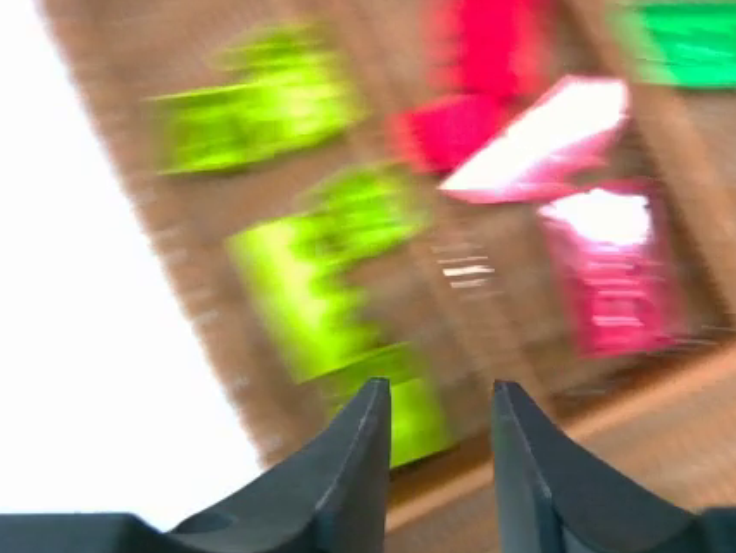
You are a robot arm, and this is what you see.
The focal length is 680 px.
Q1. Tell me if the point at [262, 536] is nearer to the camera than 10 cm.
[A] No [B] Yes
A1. [B] Yes

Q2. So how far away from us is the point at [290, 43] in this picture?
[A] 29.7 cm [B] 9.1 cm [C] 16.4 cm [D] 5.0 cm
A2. [A] 29.7 cm

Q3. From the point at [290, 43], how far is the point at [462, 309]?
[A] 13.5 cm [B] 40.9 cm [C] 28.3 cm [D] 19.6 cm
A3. [A] 13.5 cm

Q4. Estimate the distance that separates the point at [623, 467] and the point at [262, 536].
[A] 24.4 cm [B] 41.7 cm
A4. [A] 24.4 cm

